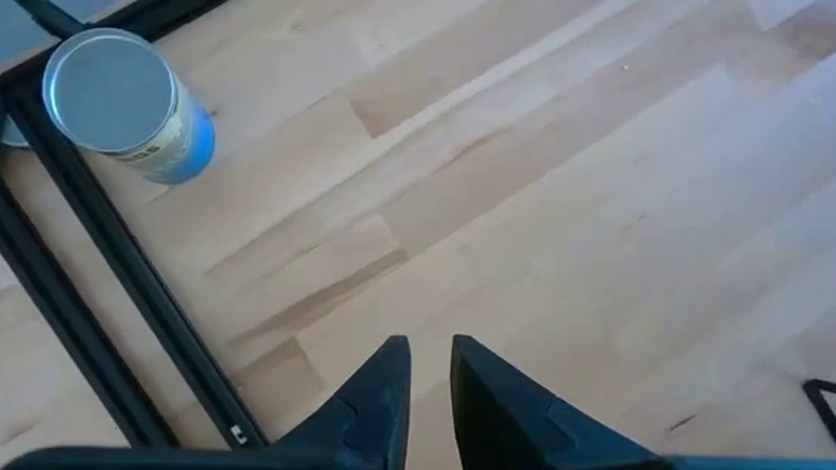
In this image, the depth of the blue can is roughly 262 millimeters.
The estimated width of the blue can is 63 millimeters.
